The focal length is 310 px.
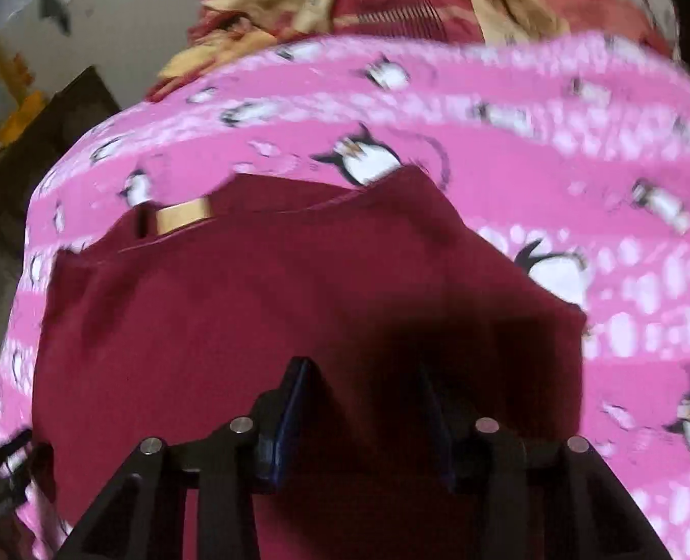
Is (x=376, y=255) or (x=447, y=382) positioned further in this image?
(x=376, y=255)

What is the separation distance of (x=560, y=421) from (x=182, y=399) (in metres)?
0.177

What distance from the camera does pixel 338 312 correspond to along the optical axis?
128 millimetres

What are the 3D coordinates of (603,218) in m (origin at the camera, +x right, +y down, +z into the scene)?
(0.136, -0.033, 0.122)

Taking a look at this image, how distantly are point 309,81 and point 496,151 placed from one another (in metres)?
0.182

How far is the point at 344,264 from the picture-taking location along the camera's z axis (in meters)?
0.132

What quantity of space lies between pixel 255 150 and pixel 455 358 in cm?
16.0

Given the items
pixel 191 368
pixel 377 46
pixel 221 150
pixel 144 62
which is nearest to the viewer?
pixel 191 368

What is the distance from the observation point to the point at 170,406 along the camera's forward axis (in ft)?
0.457

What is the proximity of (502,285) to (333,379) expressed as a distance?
7.8cm

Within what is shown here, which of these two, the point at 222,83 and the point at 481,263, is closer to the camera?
the point at 481,263

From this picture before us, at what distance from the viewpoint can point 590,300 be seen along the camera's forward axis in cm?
12.0

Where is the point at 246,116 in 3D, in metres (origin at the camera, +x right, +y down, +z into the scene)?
(-0.078, -0.127, 0.212)

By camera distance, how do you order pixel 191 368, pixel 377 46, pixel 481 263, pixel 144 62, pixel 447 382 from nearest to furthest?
pixel 447 382, pixel 481 263, pixel 191 368, pixel 377 46, pixel 144 62

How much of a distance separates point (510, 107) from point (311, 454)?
255 mm

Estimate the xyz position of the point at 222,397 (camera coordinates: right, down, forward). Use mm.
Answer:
(-58, 55, 132)

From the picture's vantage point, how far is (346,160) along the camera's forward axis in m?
0.159

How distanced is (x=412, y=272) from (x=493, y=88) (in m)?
0.199

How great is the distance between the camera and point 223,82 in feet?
0.890

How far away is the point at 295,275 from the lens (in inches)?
5.41

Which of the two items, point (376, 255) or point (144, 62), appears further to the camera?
point (144, 62)

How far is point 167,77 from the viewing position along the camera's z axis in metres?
0.329

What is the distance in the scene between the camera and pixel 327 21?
42.3 centimetres
